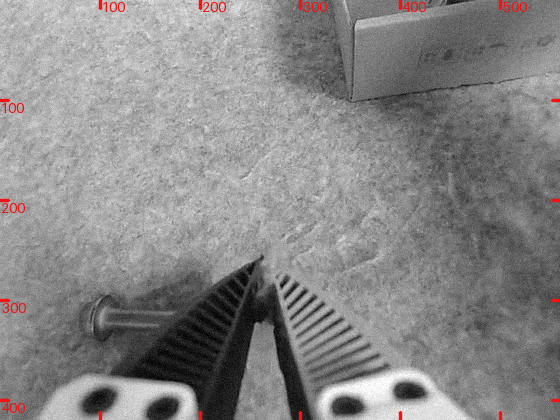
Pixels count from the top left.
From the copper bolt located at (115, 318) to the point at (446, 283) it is 153 millimetres.
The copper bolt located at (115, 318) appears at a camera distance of 184 millimetres.
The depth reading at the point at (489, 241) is 183 millimetres.
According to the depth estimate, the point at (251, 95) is 242 millimetres from the camera.
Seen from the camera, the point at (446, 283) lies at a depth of 178 millimetres.
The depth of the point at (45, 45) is 291 millimetres.
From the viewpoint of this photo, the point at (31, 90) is 272 millimetres away.
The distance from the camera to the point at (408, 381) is 78 millimetres.
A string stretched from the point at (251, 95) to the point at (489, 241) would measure 154 millimetres.
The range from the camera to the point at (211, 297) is 116 millimetres.
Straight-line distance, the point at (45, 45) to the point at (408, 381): 329 millimetres.
